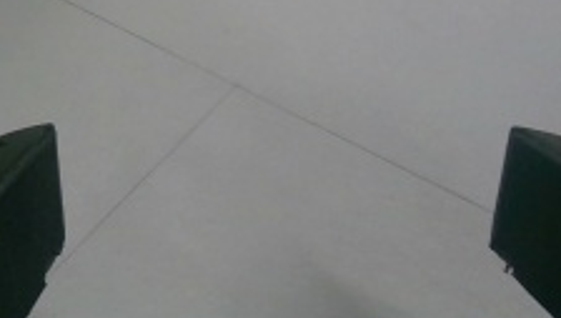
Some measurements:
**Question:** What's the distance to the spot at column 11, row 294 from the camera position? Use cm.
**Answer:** 7.6cm

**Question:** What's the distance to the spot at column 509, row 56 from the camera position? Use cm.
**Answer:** 19.0cm

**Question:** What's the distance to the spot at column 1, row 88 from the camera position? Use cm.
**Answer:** 17.6cm

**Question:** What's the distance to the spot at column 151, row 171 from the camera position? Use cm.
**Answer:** 15.8cm

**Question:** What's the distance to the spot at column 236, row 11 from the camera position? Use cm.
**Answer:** 20.1cm

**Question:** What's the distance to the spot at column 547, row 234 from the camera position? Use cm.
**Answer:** 7.5cm

